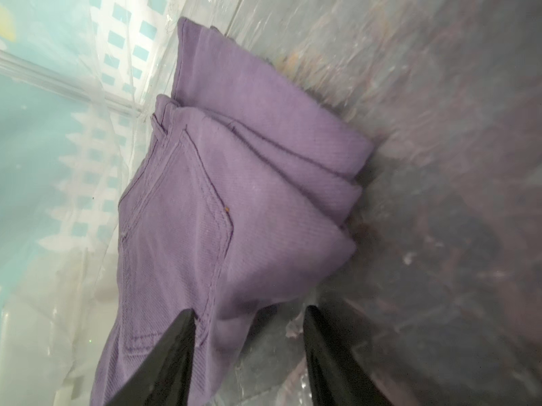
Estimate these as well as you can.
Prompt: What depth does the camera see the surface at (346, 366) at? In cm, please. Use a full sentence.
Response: The camera sees the surface at (346, 366) at a depth of 6.7 cm.

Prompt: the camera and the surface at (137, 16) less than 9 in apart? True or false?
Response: False.

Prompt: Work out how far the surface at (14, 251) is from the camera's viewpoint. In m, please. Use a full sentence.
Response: The surface at (14, 251) appears at a camera distance of 0.396 m.

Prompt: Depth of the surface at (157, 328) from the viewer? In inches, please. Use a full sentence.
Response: The surface at (157, 328) appears at a camera distance of 6.2 in.

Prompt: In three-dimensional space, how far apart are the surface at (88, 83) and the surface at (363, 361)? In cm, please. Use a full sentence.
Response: Measured in 3D, the distance from the surface at (88, 83) to the surface at (363, 361) is 76.0 cm.

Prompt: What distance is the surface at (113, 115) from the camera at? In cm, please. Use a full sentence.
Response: The surface at (113, 115) is at a depth of 59.4 cm.

